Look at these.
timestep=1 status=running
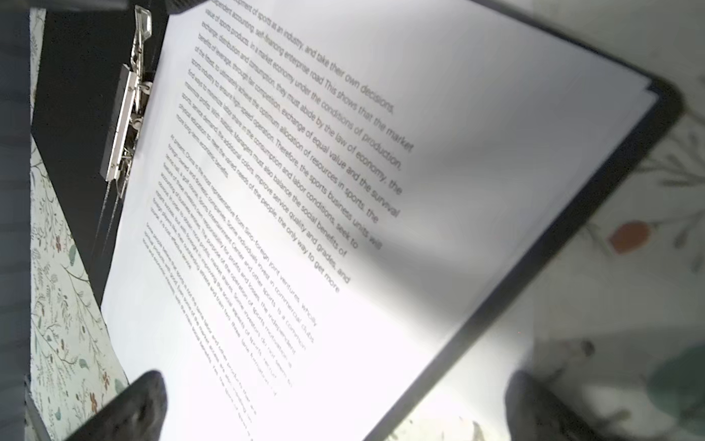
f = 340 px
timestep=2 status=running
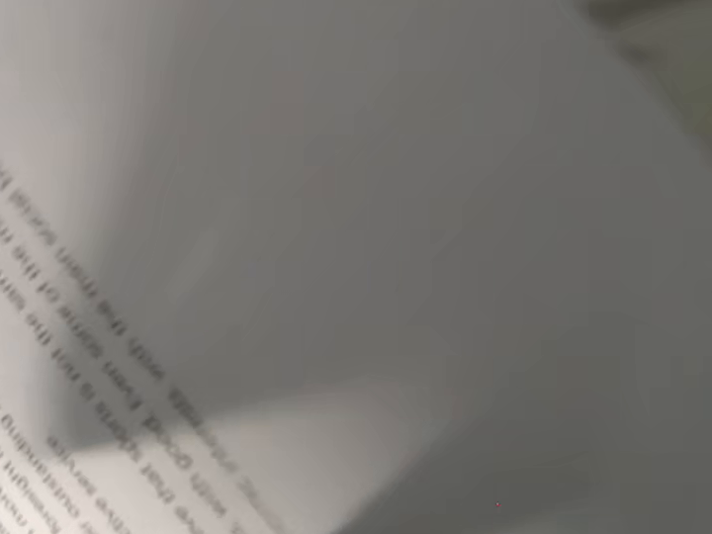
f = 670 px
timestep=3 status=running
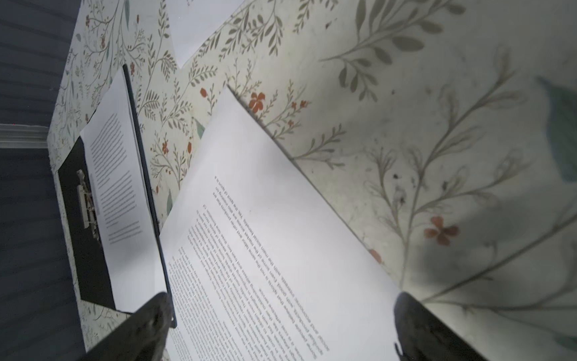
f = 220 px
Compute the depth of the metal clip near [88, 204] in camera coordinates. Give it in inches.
16.1
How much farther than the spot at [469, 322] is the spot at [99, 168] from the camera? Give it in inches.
10.7
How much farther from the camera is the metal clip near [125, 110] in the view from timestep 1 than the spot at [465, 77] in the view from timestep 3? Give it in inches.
5.0
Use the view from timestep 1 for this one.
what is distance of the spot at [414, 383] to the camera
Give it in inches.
4.7
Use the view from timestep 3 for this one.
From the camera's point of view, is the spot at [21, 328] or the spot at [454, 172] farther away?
spot at [21, 328]
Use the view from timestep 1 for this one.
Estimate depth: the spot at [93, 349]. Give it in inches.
12.3
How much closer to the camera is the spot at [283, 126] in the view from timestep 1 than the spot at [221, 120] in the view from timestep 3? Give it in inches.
1.4
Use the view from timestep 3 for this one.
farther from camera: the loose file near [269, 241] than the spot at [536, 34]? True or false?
True.
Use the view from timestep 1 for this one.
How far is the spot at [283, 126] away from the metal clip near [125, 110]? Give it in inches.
5.8
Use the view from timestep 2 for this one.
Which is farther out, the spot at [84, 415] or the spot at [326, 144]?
spot at [84, 415]
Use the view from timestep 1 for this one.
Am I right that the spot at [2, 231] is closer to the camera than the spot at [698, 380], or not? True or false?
False.
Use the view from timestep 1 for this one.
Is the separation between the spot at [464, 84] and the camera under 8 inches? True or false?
True.
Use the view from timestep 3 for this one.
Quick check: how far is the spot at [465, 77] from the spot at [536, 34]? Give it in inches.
0.8
